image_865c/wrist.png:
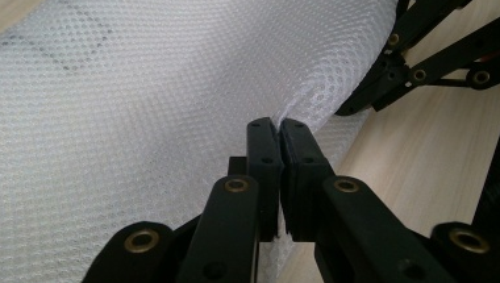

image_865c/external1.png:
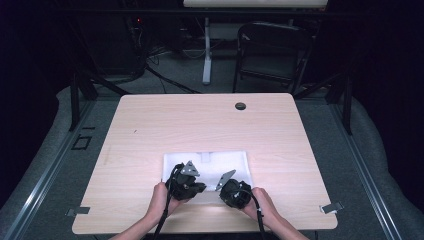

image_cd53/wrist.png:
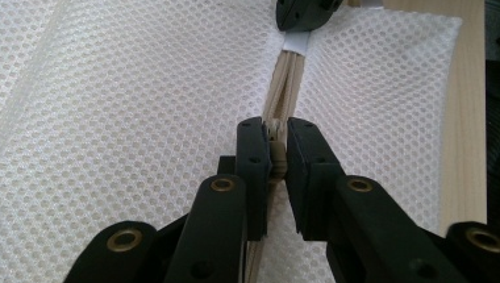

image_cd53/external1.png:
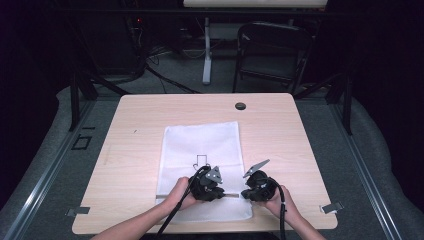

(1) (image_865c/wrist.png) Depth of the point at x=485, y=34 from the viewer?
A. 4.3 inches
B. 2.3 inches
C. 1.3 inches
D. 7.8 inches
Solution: A
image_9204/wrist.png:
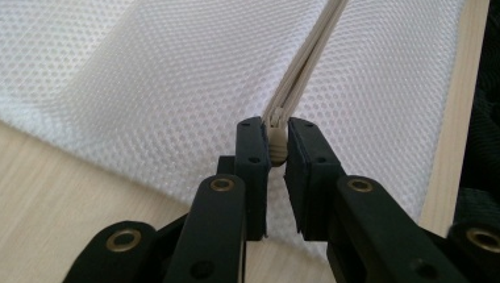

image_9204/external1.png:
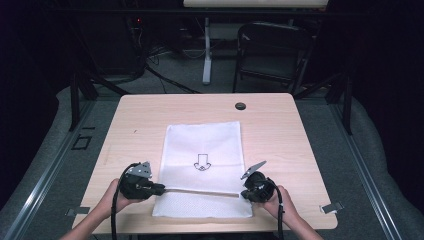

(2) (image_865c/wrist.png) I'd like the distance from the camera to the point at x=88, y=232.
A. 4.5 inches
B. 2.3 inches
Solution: A
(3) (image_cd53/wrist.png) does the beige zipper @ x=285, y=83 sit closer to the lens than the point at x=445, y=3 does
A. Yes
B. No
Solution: A
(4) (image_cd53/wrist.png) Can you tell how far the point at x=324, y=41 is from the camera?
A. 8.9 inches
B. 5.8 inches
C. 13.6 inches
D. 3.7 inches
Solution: B
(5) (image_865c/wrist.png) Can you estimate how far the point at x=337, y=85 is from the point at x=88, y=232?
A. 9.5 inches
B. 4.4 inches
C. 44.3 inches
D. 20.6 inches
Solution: B
